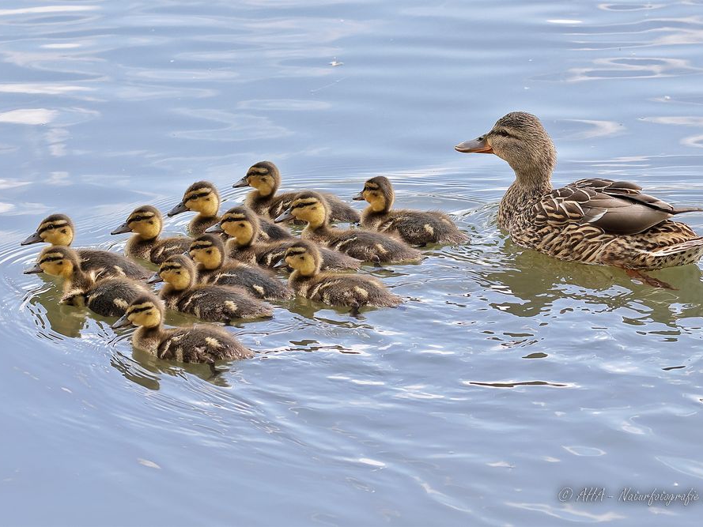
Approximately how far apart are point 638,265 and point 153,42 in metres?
8.12

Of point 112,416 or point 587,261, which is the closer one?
point 112,416

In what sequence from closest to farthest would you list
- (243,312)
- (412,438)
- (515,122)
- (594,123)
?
(412,438) < (243,312) < (515,122) < (594,123)

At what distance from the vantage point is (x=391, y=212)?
14319mm

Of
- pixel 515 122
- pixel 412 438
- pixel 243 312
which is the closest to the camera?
pixel 412 438

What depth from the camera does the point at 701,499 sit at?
8425mm

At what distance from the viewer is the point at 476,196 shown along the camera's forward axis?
612 inches

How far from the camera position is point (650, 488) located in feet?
28.1

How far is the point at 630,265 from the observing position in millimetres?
12884

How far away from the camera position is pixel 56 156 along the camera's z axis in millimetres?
16368

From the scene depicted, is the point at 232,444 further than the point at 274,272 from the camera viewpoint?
No

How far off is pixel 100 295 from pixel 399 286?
1.62m

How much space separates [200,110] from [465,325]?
6743 millimetres

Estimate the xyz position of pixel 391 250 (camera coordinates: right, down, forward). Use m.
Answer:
(0.23, -0.07, 13.18)

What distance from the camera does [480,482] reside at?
28.4 feet

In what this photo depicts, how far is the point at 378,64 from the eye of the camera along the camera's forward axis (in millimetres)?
18796

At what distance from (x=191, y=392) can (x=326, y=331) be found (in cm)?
126

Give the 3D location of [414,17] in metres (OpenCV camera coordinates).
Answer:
(0.58, -2.24, 20.75)

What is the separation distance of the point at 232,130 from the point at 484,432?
26.7ft

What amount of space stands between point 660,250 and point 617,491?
421cm

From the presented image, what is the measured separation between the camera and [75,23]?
21010 millimetres

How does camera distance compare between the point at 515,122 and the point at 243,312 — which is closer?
the point at 243,312

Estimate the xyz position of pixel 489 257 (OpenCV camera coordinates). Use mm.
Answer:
(824, -33, 13567)
